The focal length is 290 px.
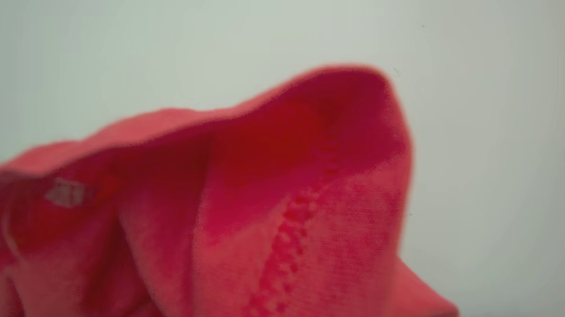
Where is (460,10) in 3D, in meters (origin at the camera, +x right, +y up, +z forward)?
(0.361, 0.301, 0.608)

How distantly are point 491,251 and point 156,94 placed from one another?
835 mm

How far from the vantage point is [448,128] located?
635 millimetres

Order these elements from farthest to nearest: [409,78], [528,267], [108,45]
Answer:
[528,267]
[409,78]
[108,45]

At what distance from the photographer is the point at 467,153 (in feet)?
2.135

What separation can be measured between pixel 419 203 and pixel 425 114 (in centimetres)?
19.3

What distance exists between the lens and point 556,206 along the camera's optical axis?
721 millimetres

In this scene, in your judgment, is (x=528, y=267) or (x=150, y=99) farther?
(x=528, y=267)

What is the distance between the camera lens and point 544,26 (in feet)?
2.119

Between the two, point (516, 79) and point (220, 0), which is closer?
point (220, 0)

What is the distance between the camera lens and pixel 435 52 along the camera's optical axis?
60.9cm

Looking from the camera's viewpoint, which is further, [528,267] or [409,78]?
[528,267]

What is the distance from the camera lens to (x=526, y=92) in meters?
0.658

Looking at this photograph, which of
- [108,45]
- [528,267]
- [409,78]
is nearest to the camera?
[108,45]

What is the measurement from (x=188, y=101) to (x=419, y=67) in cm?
46.6

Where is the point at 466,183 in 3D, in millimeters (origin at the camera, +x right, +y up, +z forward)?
(414, -58, 659)

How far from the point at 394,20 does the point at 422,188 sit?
0.352 meters

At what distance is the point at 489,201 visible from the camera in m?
0.676

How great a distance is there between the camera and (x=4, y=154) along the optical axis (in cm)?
47.0

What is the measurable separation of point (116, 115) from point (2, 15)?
0.242 metres

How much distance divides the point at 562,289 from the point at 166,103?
44.29 inches

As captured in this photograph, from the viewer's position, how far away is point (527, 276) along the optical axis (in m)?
0.735

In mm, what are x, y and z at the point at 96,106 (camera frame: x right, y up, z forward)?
(-332, 93, 496)
